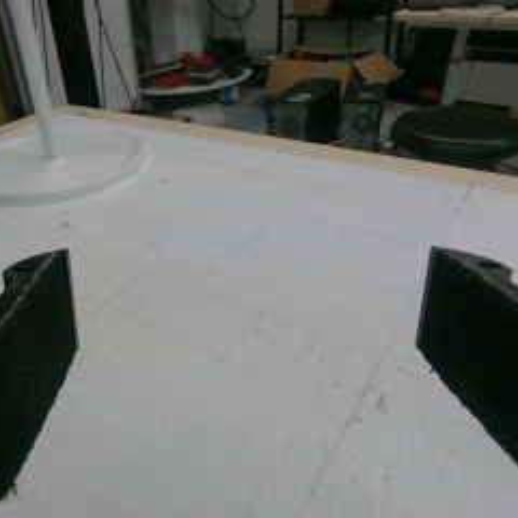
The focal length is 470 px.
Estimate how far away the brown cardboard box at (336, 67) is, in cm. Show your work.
Physical size ≈ 71.3 cm
Endpoints: (267, 72), (394, 64)
Size in the image = √((394 − 267)² + (72 − 64)²) = 127 px
Distance = focal length × physical size ÷ size in the image = 470 × 71.3 ÷ 127 = 263.9 cm
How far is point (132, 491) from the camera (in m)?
0.214
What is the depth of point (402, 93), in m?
2.709
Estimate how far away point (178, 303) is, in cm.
32.5
